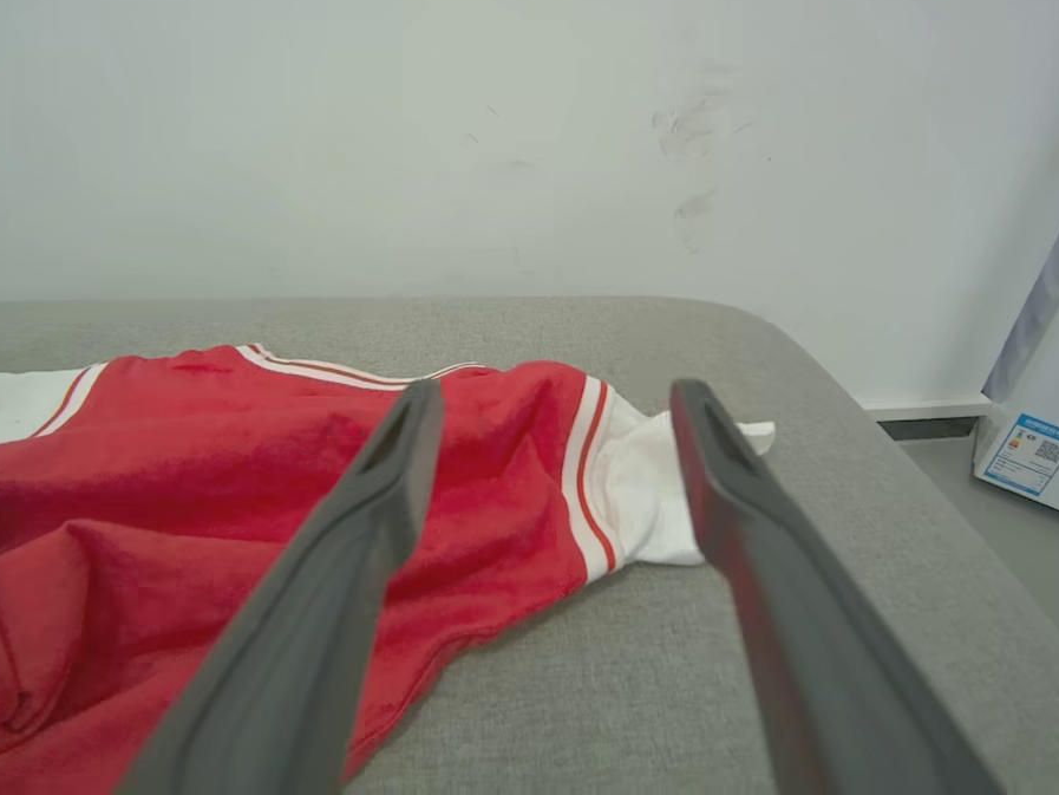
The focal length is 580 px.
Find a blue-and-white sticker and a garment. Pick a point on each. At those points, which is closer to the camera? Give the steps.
Blue-and-white sticker: pixel (1039, 444), depth ≈ 74.2 cm
Garment: pixel (41, 548), depth ≈ 17.5 cm
Depths: 17.5 < 74.2
Closer: garment
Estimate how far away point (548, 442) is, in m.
0.270
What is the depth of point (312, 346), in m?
0.380
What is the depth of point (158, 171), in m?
0.576
